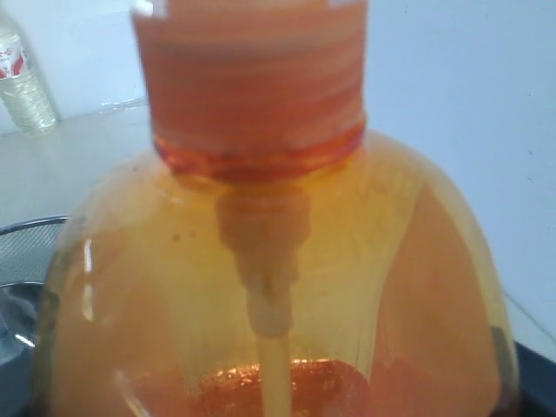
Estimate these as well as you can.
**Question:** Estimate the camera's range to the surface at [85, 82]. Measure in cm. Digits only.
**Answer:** 79.2

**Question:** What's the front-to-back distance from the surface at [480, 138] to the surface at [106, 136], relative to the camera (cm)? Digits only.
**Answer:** 40.0

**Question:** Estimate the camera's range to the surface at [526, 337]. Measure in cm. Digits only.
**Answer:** 27.4

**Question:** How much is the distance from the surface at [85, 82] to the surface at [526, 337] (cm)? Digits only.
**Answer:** 78.3

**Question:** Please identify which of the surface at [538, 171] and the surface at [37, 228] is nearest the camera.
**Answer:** surface at [538, 171]

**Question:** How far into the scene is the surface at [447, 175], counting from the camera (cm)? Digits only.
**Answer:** 33.9

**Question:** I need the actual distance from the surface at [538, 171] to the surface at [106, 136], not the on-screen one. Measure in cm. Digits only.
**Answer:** 61.5

